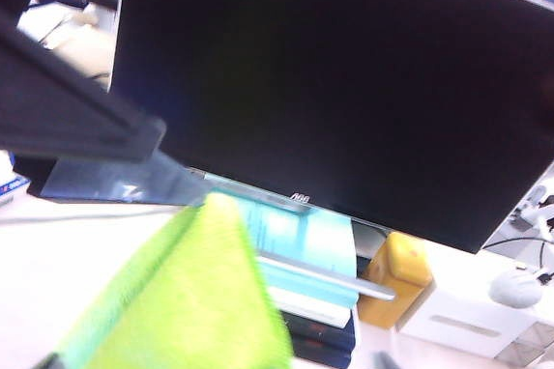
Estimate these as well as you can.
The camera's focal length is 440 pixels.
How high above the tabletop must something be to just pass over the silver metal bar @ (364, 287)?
Its top is 10.3cm up.
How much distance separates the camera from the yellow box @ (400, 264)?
That's 64.4cm.
